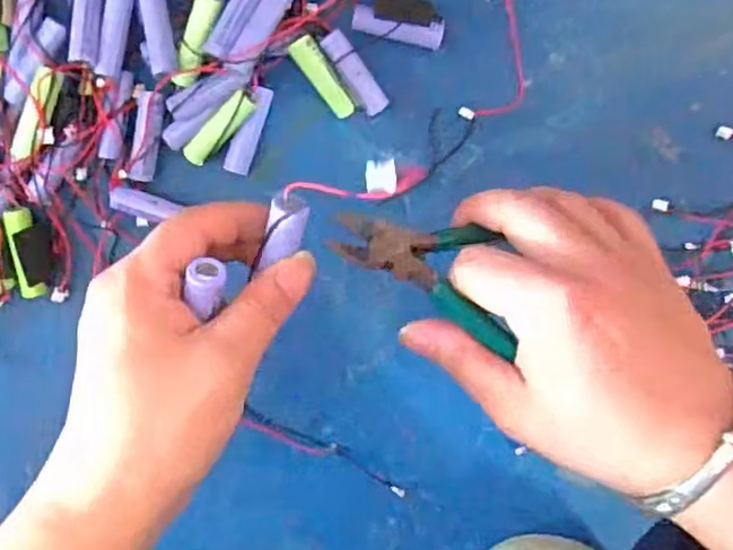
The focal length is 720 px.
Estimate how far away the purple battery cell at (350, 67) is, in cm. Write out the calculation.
Edge pixels: (327, 32), (380, 113)
Physical size ≈ 5.3 cm
Size in pixels = sqrt((380 - 327)^2 + (113 - 32)^2) = 97 px
Depth = focal length * physical size / size in pixels = 720 * 5.3 / 97 = 39.3 cm
